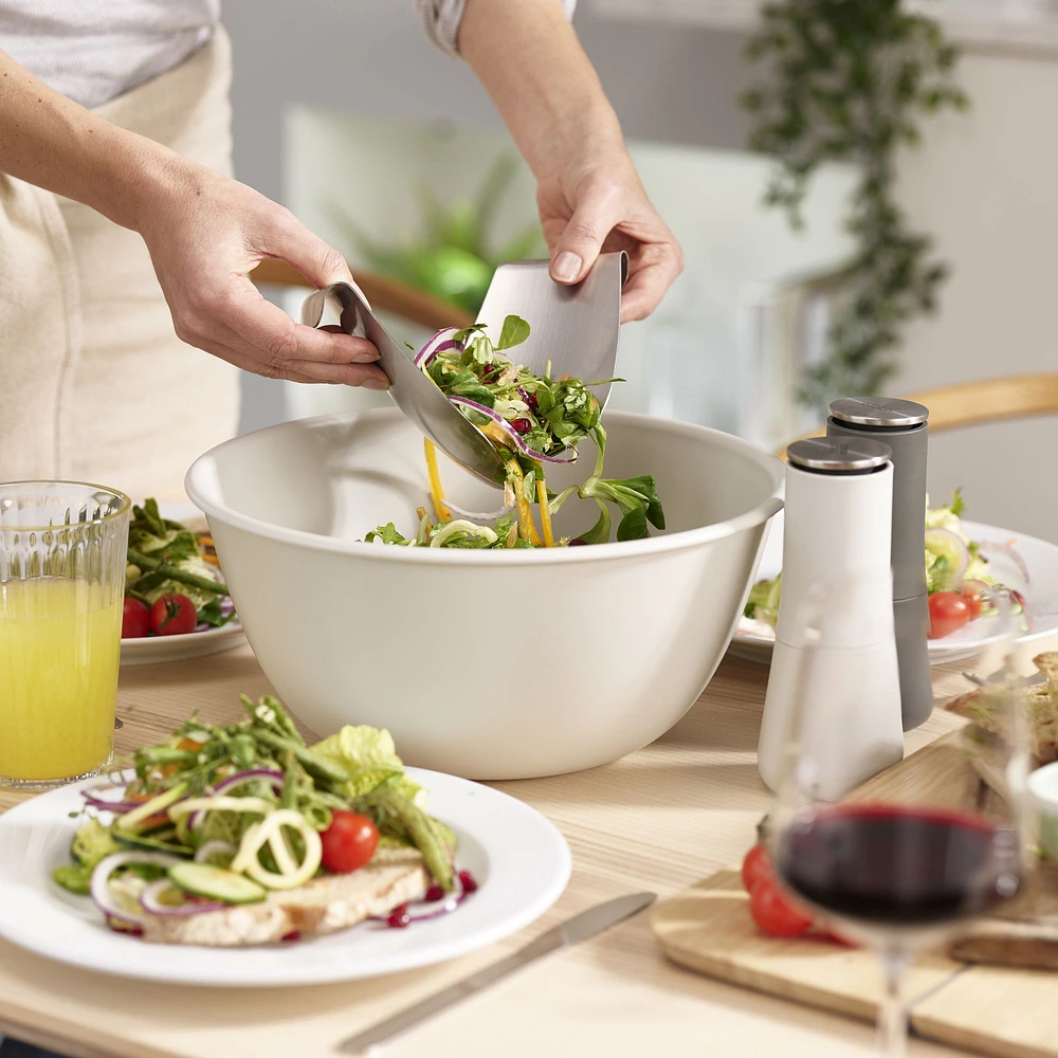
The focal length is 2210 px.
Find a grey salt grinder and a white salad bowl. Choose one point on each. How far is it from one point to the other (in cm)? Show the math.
Grey salt grinder: at (906, 530), depth ≈ 108.8 cm
White salad bowl: at (482, 607), depth ≈ 100.0 cm
Gap across the image ≈ 20.9 cm
Depth gap = 108.8 - 100.0 = 8.8 cm
Distance = √(gap across the image² + depth gap²) = √(20.9² + 8.8²) = 22.7 cm
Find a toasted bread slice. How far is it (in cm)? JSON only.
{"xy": [304, 906], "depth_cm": 89.1}
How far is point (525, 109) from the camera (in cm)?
141.8
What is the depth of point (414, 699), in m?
1.03
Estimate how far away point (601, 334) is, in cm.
122.3
